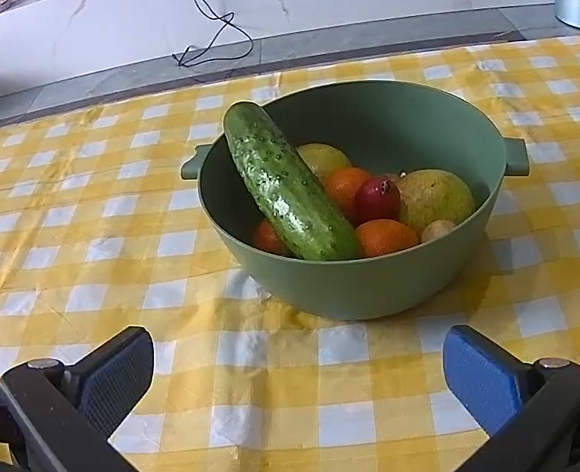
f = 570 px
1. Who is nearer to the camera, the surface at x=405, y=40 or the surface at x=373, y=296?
the surface at x=373, y=296
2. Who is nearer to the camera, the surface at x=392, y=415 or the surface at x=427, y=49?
the surface at x=392, y=415
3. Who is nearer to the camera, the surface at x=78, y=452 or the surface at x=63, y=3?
the surface at x=78, y=452
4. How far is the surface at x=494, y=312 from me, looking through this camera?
around 340mm
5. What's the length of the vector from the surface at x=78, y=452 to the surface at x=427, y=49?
around 1615mm
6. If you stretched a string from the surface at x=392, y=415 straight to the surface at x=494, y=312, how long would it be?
around 96mm
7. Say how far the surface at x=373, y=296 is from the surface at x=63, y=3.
around 1724mm
